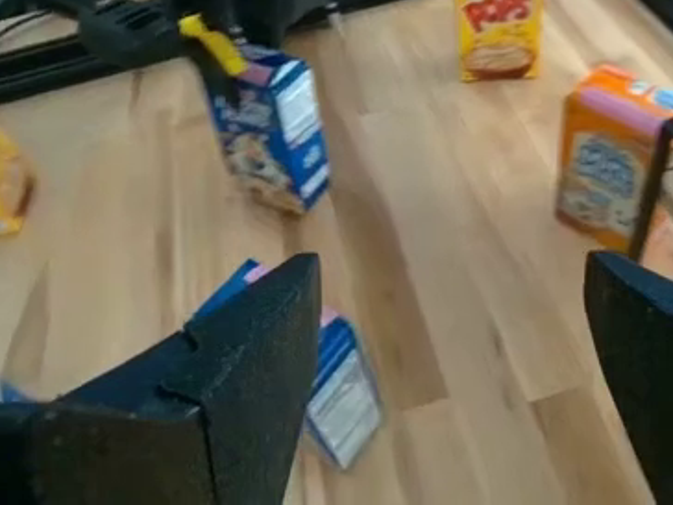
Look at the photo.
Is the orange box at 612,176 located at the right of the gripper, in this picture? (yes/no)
yes
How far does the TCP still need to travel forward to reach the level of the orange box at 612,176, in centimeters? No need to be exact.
26
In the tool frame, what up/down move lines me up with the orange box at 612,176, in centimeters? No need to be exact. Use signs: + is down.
8
